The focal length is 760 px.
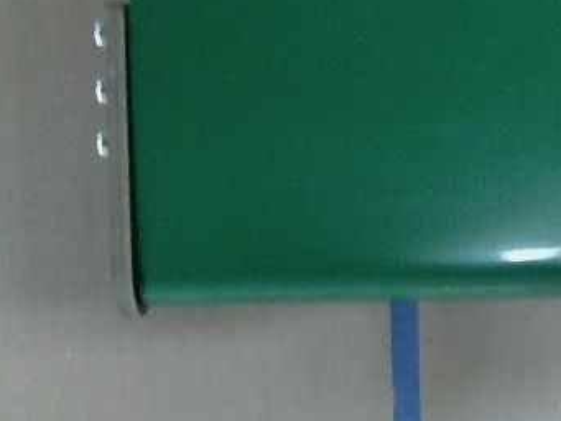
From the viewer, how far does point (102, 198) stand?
0.271 m

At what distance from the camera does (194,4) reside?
195 millimetres

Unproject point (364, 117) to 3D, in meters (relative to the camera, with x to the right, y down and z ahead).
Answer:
(0.022, -0.024, 0.197)

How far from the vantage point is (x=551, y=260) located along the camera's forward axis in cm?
19.8

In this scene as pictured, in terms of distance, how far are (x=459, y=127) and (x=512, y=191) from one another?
22 mm

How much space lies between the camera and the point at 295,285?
7.94 inches

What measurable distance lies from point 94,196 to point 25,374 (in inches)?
2.66

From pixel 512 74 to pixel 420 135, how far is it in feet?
0.094

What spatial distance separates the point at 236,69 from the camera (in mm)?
196

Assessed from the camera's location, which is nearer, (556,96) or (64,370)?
(556,96)

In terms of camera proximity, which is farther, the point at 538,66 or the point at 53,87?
the point at 53,87

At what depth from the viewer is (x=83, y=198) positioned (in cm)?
27.1

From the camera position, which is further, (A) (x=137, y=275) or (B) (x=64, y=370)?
(B) (x=64, y=370)

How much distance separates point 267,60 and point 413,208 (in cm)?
5.4

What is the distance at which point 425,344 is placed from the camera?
27.1 cm

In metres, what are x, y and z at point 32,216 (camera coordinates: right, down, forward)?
(-0.085, 0.002, 0.273)

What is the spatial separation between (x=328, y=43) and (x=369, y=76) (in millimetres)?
13

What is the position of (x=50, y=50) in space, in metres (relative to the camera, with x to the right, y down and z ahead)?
(-0.077, -0.054, 0.268)

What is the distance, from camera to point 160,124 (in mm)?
198

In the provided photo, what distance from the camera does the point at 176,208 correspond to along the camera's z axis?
0.200 metres

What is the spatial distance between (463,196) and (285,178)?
47 millimetres
